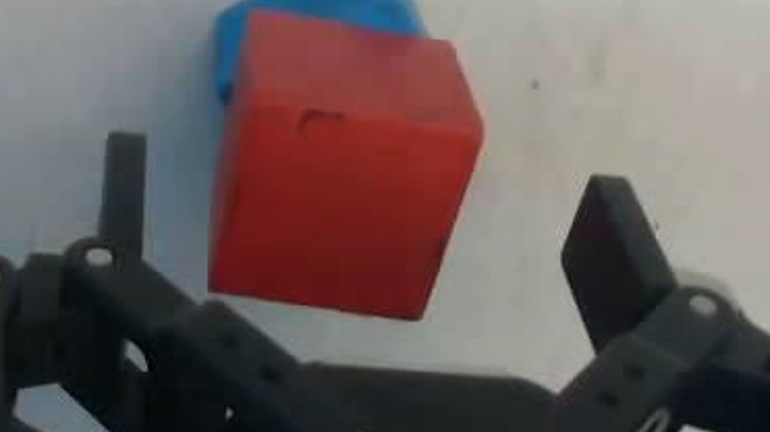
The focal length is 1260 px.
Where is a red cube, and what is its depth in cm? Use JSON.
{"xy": [337, 160], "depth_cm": 25.1}
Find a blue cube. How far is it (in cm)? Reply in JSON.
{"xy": [322, 5], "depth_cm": 31.1}
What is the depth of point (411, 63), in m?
0.27
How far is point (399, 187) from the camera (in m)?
0.26
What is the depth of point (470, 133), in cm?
24.7
